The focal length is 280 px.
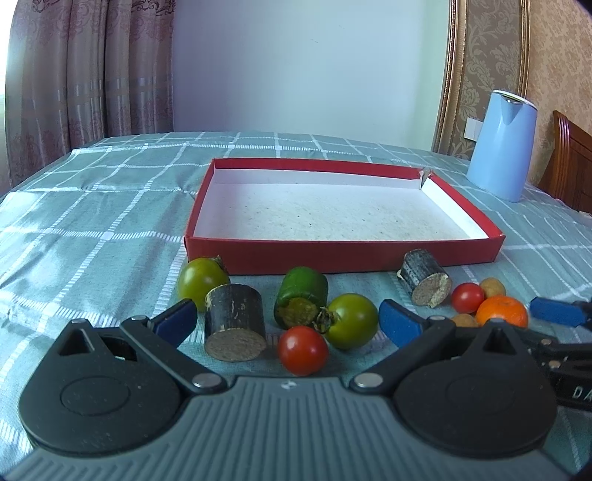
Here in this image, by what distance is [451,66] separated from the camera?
0.78 meters

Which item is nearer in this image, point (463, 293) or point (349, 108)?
point (463, 293)

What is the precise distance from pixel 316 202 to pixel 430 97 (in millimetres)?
1000

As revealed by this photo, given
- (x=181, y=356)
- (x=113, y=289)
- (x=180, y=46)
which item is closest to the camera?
(x=181, y=356)

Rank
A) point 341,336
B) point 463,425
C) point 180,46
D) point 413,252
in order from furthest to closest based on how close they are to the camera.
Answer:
point 180,46
point 413,252
point 341,336
point 463,425

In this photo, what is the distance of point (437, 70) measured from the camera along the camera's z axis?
2.870 ft

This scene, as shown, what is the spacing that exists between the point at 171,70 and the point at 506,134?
53.40 inches

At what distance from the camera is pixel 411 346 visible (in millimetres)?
75

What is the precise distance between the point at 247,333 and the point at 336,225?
17.4cm

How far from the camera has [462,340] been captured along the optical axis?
0.08 meters

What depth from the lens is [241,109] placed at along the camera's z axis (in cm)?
114.5

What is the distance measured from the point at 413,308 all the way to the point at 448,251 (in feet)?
0.23

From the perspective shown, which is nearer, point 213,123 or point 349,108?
point 349,108

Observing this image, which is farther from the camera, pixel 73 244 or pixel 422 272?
pixel 73 244

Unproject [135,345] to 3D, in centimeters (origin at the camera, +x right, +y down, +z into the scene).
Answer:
(-4.9, 3.5, 7.3)

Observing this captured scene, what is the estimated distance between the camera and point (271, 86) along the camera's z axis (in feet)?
3.52

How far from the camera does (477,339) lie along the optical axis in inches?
2.75

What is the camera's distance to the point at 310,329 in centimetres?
14.0

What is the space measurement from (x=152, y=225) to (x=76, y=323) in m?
0.19

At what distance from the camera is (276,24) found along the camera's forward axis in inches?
36.28

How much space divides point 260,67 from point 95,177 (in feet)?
3.11

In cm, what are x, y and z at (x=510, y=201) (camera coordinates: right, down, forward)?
(47.6, -7.0, 44.9)

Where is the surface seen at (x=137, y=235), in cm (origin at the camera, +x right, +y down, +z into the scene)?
(-14.4, 0.0, 23.6)
